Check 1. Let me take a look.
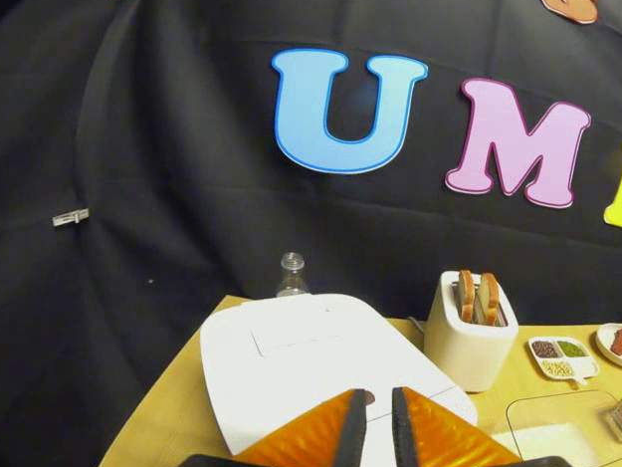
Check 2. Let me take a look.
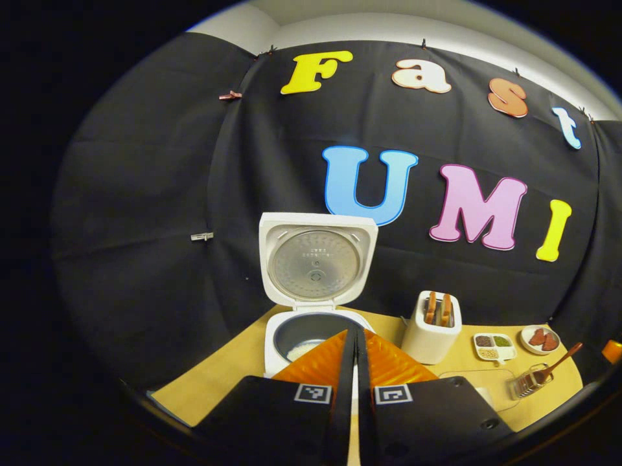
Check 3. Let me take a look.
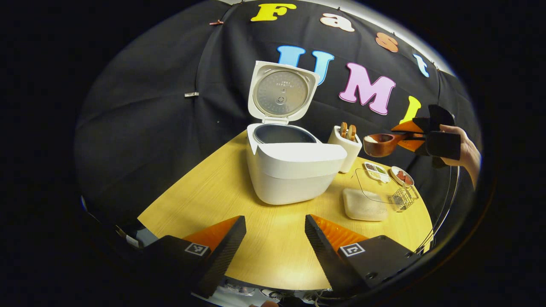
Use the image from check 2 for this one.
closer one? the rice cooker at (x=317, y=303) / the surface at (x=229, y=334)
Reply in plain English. Of the rice cooker at (x=317, y=303) and the surface at (x=229, y=334), the lower depth value goes to the rice cooker at (x=317, y=303).
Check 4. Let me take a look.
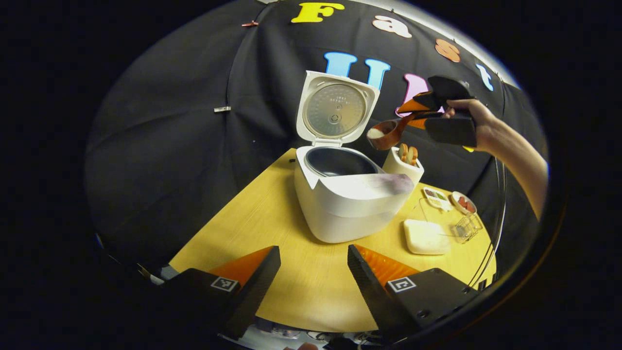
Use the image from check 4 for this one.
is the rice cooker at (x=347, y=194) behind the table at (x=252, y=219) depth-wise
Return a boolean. False
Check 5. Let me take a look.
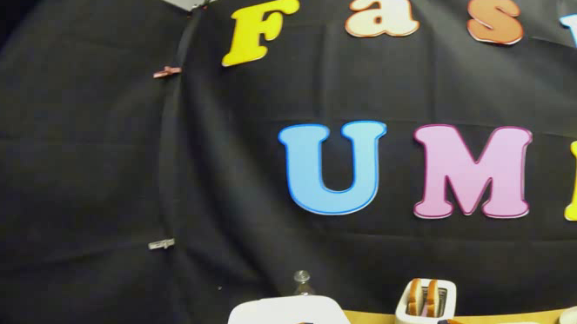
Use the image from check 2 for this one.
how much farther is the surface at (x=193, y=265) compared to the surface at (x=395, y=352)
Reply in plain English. How much farther the surface at (x=193, y=265) is than the surface at (x=395, y=352) from the camera: 69.8 centimetres.
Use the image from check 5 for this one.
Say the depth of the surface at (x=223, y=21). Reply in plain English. The range from the camera to the surface at (x=223, y=21) is 105.6 centimetres.
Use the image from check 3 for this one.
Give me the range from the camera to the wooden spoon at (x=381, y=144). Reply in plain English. Measured from the camera, the wooden spoon at (x=381, y=144) is 22.1 centimetres away.
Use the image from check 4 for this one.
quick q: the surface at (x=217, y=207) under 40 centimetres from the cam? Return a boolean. False
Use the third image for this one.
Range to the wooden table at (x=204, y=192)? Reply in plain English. The distance from the camera to the wooden table at (x=204, y=192) is 35.6 centimetres.
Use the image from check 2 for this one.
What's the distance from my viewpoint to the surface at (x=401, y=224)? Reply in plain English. The camera's distance to the surface at (x=401, y=224) comes out to 65.5 centimetres.
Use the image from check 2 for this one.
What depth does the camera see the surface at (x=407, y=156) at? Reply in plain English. The surface at (x=407, y=156) lies at roughly 60.2 centimetres from the camera.
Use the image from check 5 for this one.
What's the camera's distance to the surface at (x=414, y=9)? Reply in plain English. From the lens, the surface at (x=414, y=9) is about 73.0 centimetres away.
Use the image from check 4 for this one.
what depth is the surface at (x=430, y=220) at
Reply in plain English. The surface at (x=430, y=220) is at a depth of 44.6 centimetres.
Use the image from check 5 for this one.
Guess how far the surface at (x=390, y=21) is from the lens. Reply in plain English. The camera's distance to the surface at (x=390, y=21) comes out to 75.8 centimetres.
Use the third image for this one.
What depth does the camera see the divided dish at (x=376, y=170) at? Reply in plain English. The estimated depth of the divided dish at (x=376, y=170) from the camera is 60.5 centimetres.
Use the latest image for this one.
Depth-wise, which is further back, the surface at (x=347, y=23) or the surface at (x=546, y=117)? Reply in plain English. Measured from the camera, the farther of the surface at (x=347, y=23) and the surface at (x=546, y=117) is the surface at (x=347, y=23).
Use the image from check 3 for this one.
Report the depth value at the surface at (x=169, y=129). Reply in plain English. The range from the camera to the surface at (x=169, y=129) is 62.0 centimetres.
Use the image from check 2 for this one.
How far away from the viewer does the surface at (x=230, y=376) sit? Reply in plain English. The image puts the surface at (x=230, y=376) at a depth of 36.9 centimetres.
